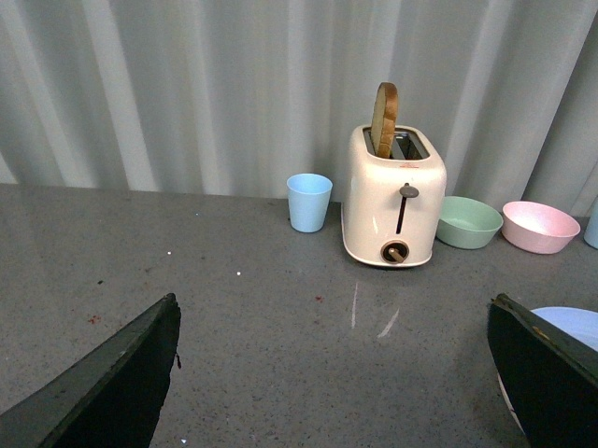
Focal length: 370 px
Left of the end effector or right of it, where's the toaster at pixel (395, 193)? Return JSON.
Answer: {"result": "right"}
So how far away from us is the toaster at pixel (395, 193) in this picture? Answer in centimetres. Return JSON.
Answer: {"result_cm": 49.9}
